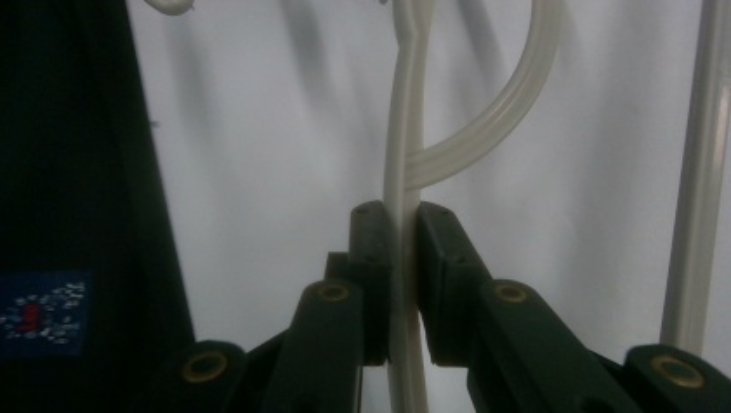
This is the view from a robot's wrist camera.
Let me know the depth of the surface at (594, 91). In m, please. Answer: About 0.154 m.
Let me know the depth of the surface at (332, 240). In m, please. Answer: About 0.157 m.
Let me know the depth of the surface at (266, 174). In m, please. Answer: About 0.163 m.
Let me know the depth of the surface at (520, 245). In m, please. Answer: About 0.150 m.
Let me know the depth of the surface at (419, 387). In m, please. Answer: About 0.085 m.
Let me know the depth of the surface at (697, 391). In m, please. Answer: About 0.050 m.
